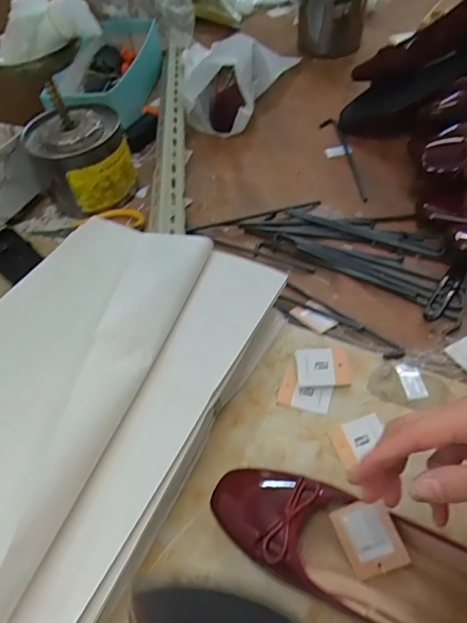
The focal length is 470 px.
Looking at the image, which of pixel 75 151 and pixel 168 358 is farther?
pixel 75 151

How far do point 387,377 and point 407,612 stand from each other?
203 mm

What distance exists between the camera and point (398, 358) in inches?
19.12

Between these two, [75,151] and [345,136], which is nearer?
[75,151]

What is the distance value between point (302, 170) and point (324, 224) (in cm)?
13.8

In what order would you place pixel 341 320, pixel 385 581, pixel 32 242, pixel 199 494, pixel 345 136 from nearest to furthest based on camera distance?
pixel 385 581 < pixel 199 494 < pixel 341 320 < pixel 32 242 < pixel 345 136

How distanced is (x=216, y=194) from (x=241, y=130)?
156 millimetres

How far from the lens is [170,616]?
0.793 feet

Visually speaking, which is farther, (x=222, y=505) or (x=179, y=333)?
(x=179, y=333)

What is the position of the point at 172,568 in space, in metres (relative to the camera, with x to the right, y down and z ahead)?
(-0.051, 0.215, 0.390)

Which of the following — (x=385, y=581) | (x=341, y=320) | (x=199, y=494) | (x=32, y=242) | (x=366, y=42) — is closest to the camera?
(x=385, y=581)

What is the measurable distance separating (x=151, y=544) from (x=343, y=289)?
0.34 meters

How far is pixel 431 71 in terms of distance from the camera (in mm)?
672

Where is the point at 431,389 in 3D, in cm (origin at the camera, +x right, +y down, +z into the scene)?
(19.5, 7.6, 45.8)

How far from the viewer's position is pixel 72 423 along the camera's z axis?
1.273 ft

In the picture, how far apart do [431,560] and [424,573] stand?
11 millimetres

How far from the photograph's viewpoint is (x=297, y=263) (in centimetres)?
60.2

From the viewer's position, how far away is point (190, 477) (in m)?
0.43

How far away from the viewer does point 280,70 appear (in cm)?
80.0

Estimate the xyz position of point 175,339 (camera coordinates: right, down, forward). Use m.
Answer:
(-0.054, 0.026, 0.436)

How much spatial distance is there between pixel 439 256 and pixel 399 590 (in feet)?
1.22

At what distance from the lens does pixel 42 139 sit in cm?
63.8

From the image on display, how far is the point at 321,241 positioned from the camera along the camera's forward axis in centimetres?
61.7
